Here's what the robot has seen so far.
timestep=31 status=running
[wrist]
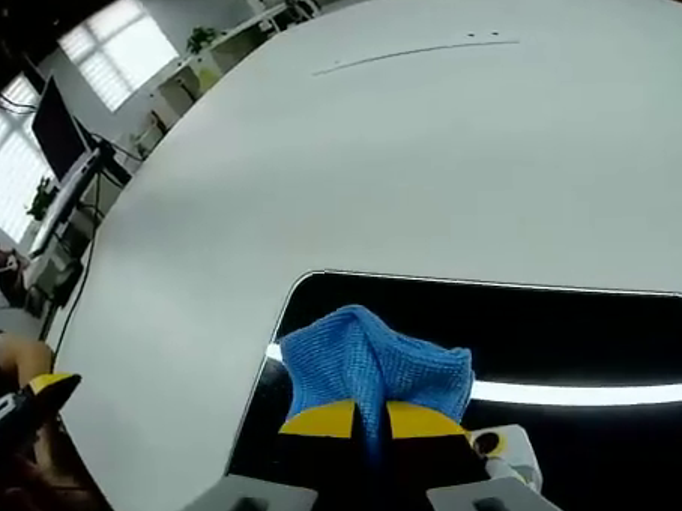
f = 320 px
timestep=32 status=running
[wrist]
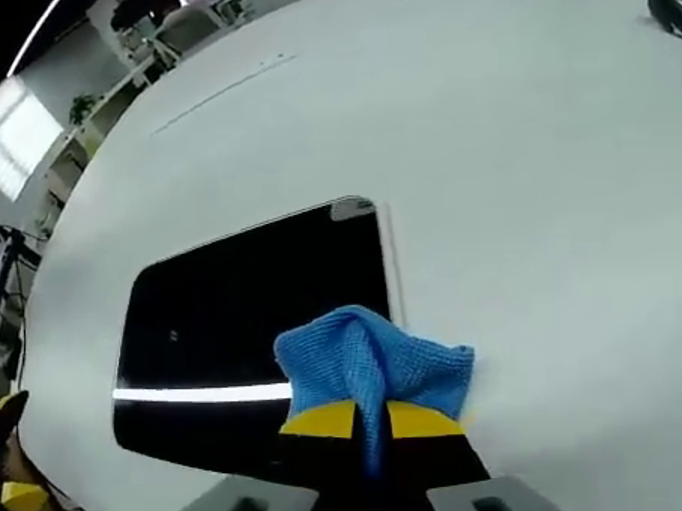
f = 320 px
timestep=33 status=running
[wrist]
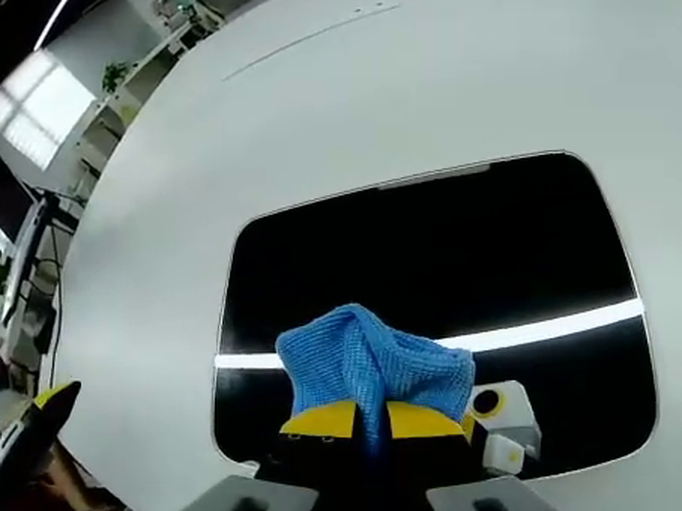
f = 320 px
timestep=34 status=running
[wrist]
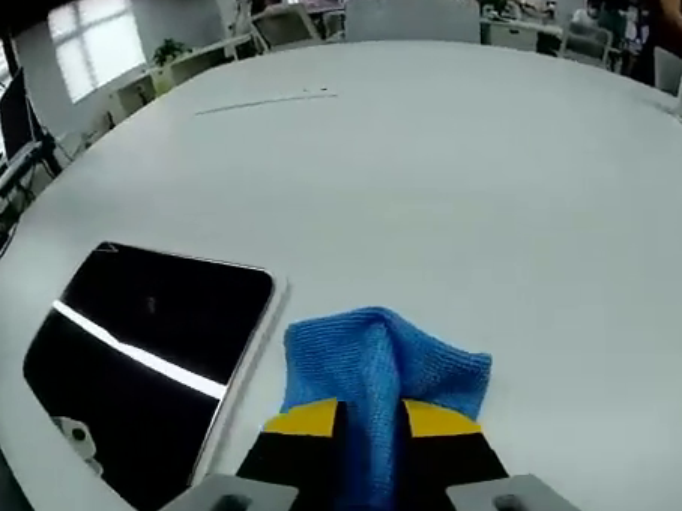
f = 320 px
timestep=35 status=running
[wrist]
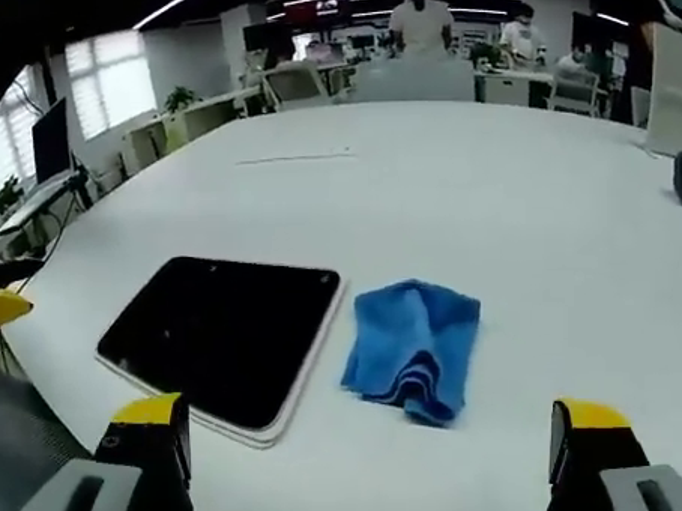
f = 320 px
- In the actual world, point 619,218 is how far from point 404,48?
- 2287mm
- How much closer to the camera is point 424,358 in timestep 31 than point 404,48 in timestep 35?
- 1903mm
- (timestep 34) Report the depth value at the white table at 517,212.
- 199mm
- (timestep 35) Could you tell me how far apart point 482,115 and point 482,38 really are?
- 3801mm
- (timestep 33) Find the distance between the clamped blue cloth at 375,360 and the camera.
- 105mm
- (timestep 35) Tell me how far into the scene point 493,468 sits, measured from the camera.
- 131mm
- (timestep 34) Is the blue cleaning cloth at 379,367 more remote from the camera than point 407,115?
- no
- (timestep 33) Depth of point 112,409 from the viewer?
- 216mm
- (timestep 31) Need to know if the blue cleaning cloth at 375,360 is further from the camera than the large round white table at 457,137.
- no
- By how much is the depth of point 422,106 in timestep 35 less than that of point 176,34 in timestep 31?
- 2155mm
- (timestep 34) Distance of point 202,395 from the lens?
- 130mm
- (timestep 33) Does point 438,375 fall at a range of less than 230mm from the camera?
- yes
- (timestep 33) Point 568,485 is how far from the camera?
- 76mm
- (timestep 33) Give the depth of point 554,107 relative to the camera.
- 161mm
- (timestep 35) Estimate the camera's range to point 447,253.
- 294mm
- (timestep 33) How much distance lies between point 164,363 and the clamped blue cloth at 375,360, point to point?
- 185mm
